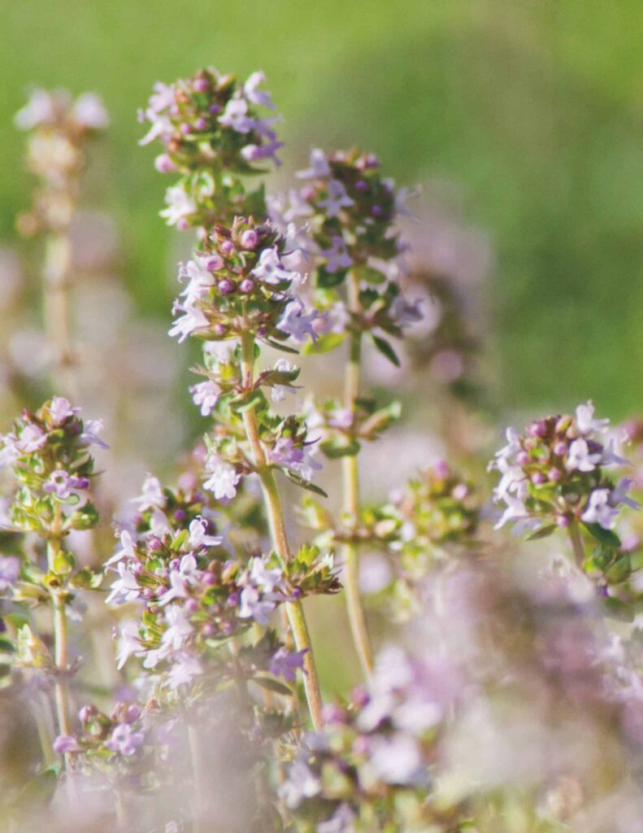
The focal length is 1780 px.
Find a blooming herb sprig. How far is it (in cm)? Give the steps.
Position in the image: (351, 307)
Edge pixels: (343, 153), (368, 673)
Span in the image = √((368 − 343)² + (673 − 153)²) = 521 px
True span ≈ 6.5 cm
Distance = focal length × true span ÷ span in the image = 1780 × 6.5 ÷ 521 = 22.2 cm
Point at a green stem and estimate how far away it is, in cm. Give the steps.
Position in the image: (354, 495)
Edge pixels: (351, 272), (368, 675)
Span in the image = √((368 − 351)² + (675 − 272)²) = 403 px
True span ≈ 4.9 cm
Distance = focal length × true span ÷ span in the image = 1780 × 4.9 ÷ 403 = 21.6 cm
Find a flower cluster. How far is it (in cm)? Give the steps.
Position in the image: (200, 596)
Edge pixels: (122, 547), (301, 660)
Span in the image = √((301 − 122)² + (660 − 547)²) = 212 px
True span ≈ 2.2 cm
Distance = focal length × true span ÷ span in the image = 1780 × 2.2 ÷ 212 = 18.5 cm
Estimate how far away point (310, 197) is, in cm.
21.8
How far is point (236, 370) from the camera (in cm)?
19.4
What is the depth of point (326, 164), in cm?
21.9
